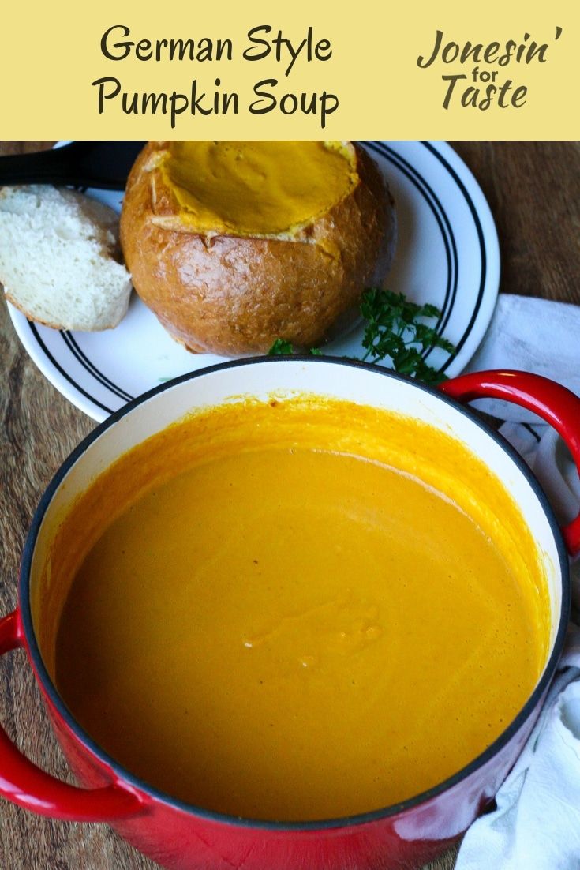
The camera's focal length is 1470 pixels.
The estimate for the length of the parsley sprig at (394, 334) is 9.4 cm.
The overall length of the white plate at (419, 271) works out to 26.3 cm.
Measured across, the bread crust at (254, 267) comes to 13.8 cm.
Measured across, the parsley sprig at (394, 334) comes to 4.1 cm.
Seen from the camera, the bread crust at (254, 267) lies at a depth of 76.1 cm.
